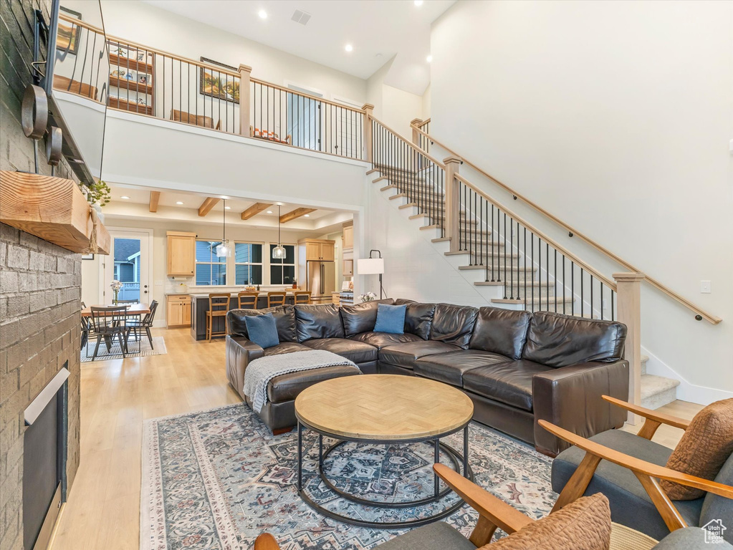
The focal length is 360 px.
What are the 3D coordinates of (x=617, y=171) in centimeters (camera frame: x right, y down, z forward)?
(286, -118, 408)

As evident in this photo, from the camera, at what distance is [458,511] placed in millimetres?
1819

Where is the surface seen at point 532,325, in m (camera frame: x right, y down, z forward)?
(1.55, 0.47, 3.33)

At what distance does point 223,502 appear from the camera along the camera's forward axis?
75.4 inches

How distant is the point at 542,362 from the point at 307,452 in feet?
6.94

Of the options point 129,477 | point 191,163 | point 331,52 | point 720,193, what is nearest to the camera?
point 129,477

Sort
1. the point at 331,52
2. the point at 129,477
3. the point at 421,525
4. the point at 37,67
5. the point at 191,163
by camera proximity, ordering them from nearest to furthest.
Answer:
the point at 37,67 → the point at 421,525 → the point at 129,477 → the point at 191,163 → the point at 331,52

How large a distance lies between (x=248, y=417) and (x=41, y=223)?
2533mm

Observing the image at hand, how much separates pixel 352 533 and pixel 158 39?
328 inches

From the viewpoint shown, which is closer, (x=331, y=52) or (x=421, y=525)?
(x=421, y=525)

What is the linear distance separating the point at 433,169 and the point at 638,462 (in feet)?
18.2

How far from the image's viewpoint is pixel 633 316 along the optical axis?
299 centimetres

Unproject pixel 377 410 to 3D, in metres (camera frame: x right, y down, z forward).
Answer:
(0.06, 0.76, 2.00)

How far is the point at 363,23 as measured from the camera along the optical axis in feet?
22.9

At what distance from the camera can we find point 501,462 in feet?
7.55

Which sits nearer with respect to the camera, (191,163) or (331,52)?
(191,163)

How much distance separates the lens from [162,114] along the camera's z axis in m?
6.67

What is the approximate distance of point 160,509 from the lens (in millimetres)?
1854

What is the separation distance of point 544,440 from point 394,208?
4346 millimetres

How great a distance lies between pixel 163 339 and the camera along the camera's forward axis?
7129mm

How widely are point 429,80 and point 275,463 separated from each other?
346 inches

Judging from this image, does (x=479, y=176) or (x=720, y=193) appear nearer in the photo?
(x=720, y=193)

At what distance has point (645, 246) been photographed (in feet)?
12.7
